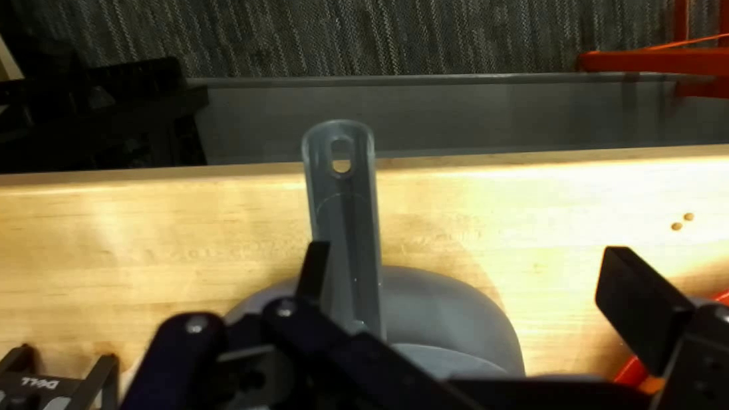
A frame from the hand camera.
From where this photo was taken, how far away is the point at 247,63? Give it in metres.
The depth is 1.233 metres.
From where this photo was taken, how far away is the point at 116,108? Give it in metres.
The depth is 0.830 metres.
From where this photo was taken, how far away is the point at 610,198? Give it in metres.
The depth is 0.299 metres.
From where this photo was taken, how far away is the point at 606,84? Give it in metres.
The depth is 1.223 metres.
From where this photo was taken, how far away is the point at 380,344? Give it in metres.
The depth is 0.095 metres.
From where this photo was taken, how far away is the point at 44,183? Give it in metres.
The depth is 0.295 metres.
